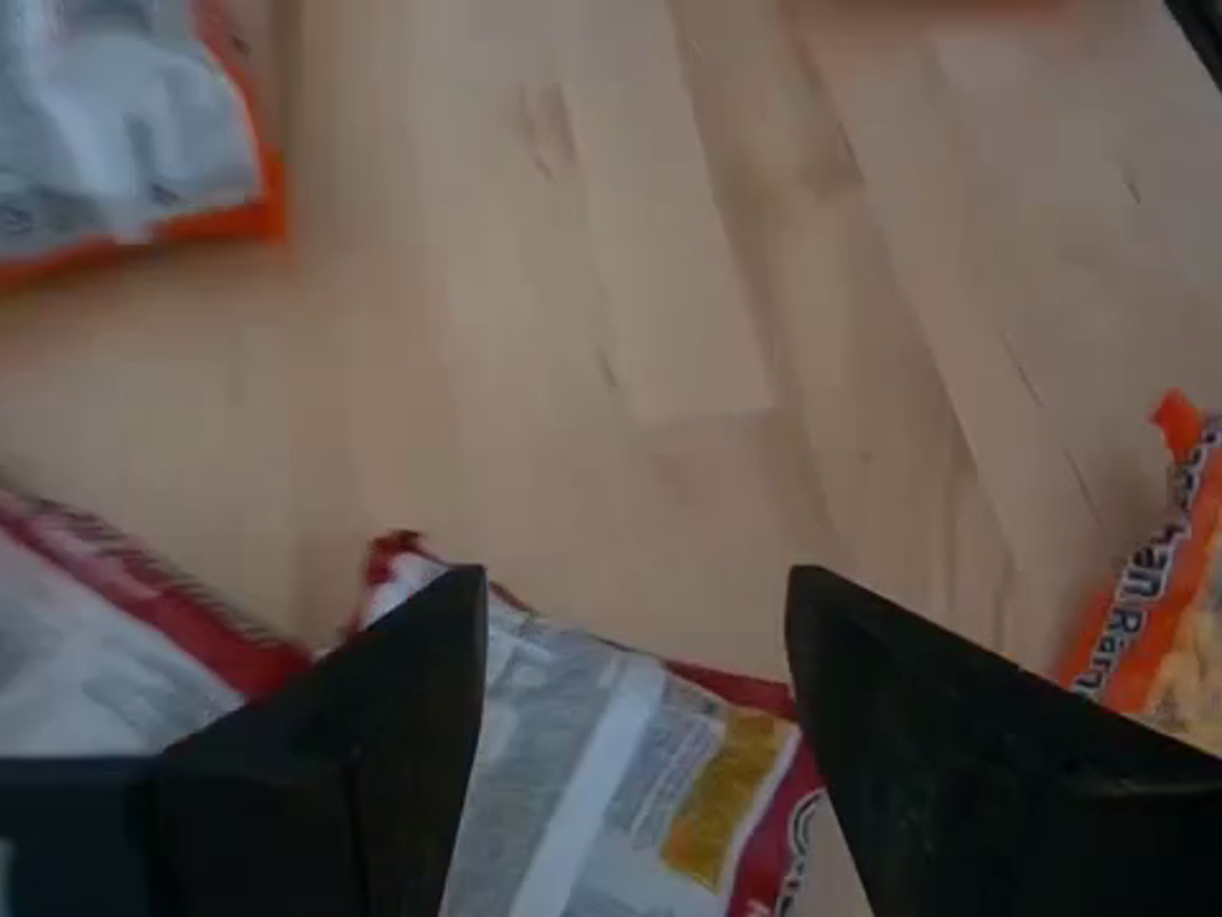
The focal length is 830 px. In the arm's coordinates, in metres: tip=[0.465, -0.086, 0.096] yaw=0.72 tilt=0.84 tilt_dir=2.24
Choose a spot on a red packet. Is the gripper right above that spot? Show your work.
Red packet: pixel (622, 767)
Going straight down, the gripper lands at: (611, 709)
Gap right in the image ~ 0.001 m
Gap up in the image ~ -0.011 m
Image right, in the arm's axes = (cos(yaw), sin(yaw)) = (cos(0.72), sin(0.72)) = (0.752, 0.659)
Image up, in the arm's axes = (-sin(yaw), cos(yaw)) = (-0.659, 0.752)
Move = gap right * image right + gap up * image up = 0.001 * (0.752, 0.659) + (-0.011) * (-0.659, 0.752) = (0.008, -0.008) m
New position = tip + move = (0.465, -0.086) + (0.008, -0.008) = (0.473, -0.094) m
Length of the move = sqrt(0.008**2 + (-0.008)**2) = 0.011 m
Lined up (within 0.02 m)? 0.011 < 0.02, so yes
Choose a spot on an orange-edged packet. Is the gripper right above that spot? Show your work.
Orange-edged packet: pixel (39, 128)
Going straight down, the gripper lands at: (611, 709)
Gap right in the image ~ -0.142 m
Gap up in the image ~ 0.135 m
Image right, in the arm's axes = (cos(yaw), sin(yaw)) = (cos(0.72), sin(0.72)) = (0.752, 0.659)
Image up, in the arm's axes = (-sin(yaw), cos(yaw)) = (-0.659, 0.752)
Move = gap right * image right + gap up * image up = -0.142 * (0.752, 0.659) + 0.135 * (-0.659, 0.752) = (-0.196, 0.008) m
New position = tip + move = (0.465, -0.086) + (-0.196, 0.008) = (0.269, -0.078) m
Length of the move = sqrt((-0.196)**2 + 0.008**2) = 0.196 m
Lined up (within 0.02 m)? 0.196 >= 0.02, so no
